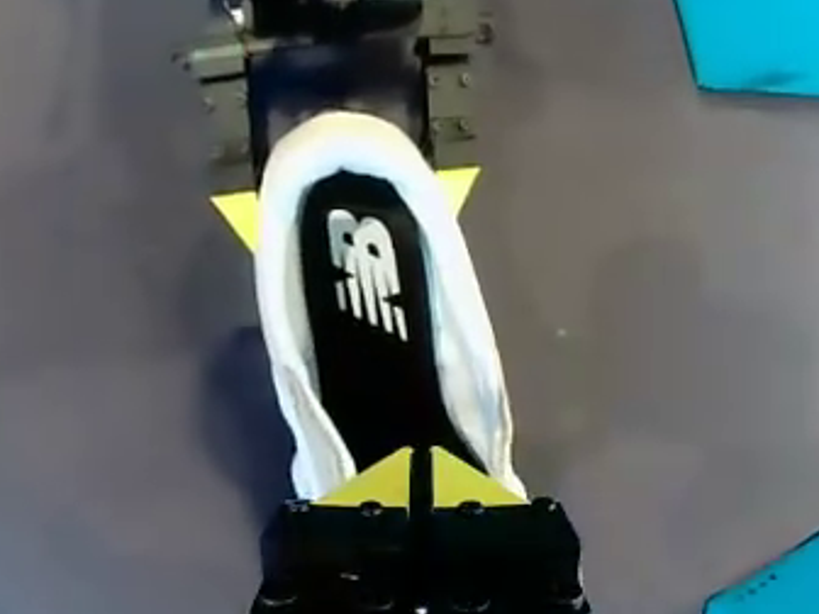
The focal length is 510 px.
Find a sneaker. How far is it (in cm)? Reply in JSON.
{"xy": [376, 327], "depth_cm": 22.8}
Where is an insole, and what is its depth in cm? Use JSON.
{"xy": [359, 247], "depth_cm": 22.4}
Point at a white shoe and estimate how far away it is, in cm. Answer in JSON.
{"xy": [344, 140], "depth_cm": 15.6}
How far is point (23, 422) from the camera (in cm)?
23.9
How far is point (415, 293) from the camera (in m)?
0.223
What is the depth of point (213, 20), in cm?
25.2
